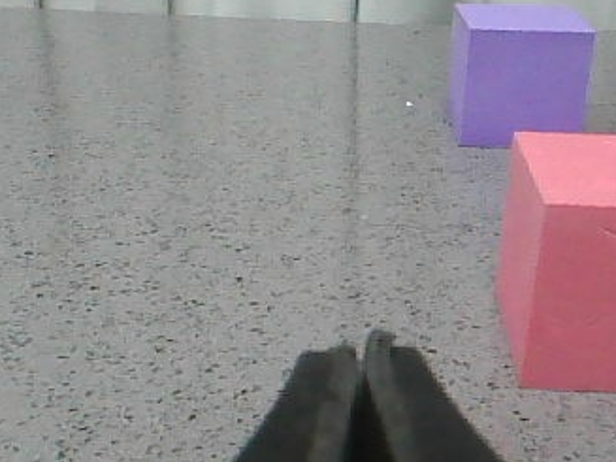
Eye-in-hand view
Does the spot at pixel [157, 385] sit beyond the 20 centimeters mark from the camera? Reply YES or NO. YES
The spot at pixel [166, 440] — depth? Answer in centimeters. 24.8 centimeters
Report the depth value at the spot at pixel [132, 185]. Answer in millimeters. 404 millimeters
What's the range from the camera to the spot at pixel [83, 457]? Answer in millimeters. 242 millimeters
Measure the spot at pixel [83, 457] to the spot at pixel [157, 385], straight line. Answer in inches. 1.3 inches
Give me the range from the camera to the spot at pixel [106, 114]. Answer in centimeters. 49.3 centimeters
